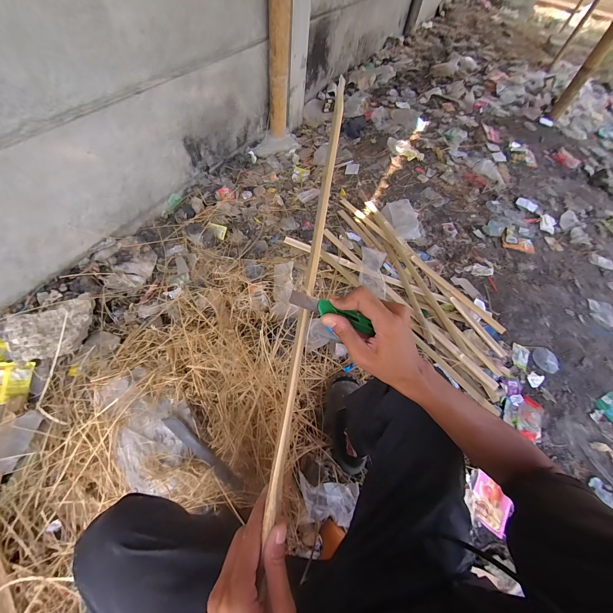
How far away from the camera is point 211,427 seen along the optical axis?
741 millimetres

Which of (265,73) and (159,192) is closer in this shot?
(159,192)

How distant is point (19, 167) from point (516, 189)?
2032 mm

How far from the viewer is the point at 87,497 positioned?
66.1cm

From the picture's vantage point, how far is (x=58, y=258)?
935 mm

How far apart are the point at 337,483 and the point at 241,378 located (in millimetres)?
384

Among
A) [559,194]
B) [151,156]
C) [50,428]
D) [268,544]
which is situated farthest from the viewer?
[559,194]

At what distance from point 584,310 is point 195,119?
5.788 feet

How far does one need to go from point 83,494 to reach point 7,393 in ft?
1.30

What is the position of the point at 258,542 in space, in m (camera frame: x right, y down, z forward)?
(-0.047, 0.231, 0.266)

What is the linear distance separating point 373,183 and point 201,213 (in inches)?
35.10

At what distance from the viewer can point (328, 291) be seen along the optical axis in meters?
1.08

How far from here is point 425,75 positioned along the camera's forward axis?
2.02m

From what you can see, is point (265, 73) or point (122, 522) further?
point (265, 73)

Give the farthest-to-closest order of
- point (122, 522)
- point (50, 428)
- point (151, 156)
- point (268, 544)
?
1. point (151, 156)
2. point (50, 428)
3. point (122, 522)
4. point (268, 544)

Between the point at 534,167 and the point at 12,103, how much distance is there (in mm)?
2233

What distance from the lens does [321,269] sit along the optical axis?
3.824ft

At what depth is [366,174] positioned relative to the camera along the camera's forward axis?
1.48 meters

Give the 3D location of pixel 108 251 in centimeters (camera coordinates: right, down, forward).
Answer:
(-75.3, -20.8, 103.4)

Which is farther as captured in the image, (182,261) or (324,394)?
(182,261)

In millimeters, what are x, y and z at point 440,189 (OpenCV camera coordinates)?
(711, -621, 1447)

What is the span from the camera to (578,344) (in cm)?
100.8

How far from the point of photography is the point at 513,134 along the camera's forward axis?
1.65 metres
